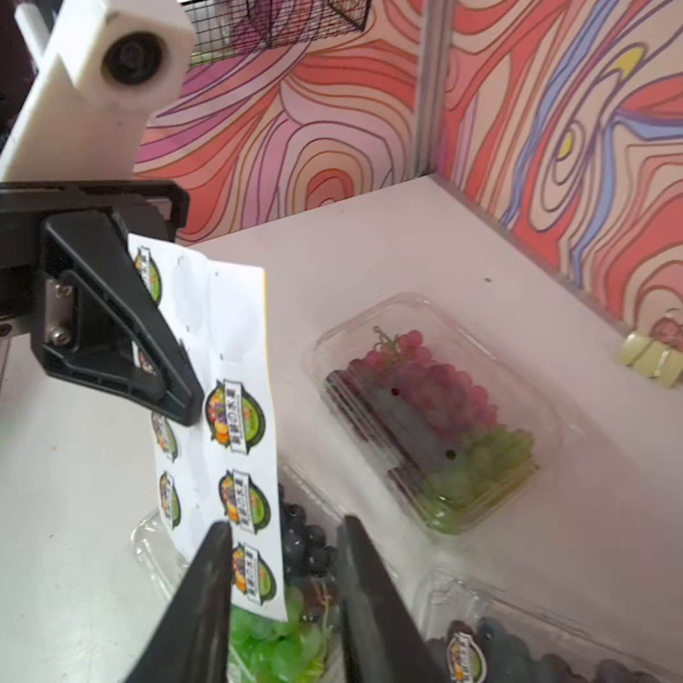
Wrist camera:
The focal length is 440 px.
sideways offset of the red grape box at (426, 422) from fingertips: right 4.7 in
the red grape box at (426, 422) along-axis offset from fingertips: 9.2 in
